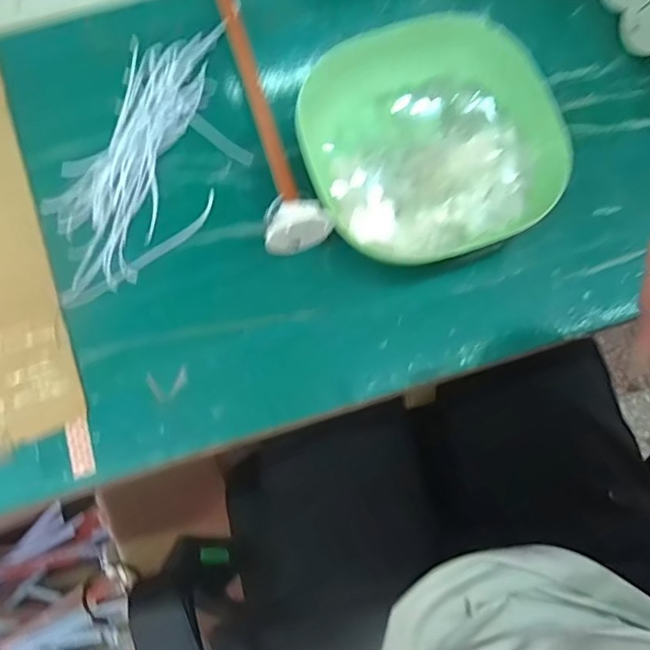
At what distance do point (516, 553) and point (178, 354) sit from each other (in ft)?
0.972

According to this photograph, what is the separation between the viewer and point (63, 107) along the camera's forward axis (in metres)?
0.327

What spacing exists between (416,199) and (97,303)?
0.199 metres

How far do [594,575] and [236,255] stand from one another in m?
0.351

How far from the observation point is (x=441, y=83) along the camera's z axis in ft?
1.121

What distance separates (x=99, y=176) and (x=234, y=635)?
1.291 feet

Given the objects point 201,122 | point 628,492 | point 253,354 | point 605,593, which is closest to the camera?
point 253,354

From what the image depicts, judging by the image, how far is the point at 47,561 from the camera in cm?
76.9

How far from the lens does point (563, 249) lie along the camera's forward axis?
0.325 metres

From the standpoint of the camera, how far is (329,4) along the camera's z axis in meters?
0.369

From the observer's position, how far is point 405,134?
0.338m

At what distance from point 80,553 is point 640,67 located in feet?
2.913

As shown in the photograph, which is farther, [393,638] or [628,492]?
[628,492]

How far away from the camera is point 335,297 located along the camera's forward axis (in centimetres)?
31.1

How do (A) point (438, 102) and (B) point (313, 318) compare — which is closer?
(B) point (313, 318)

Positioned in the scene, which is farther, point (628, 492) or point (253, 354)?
point (628, 492)

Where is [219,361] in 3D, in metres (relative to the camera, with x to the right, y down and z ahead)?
(-0.061, 0.021, 0.297)

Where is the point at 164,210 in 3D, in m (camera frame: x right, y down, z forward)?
(-0.097, -0.068, 0.318)

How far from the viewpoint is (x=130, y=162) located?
0.318m

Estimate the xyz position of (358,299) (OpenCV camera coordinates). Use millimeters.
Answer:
(20, -14, 311)

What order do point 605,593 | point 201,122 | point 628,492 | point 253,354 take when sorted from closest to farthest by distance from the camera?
point 253,354
point 201,122
point 605,593
point 628,492

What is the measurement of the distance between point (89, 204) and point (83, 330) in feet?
0.249

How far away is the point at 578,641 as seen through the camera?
332mm
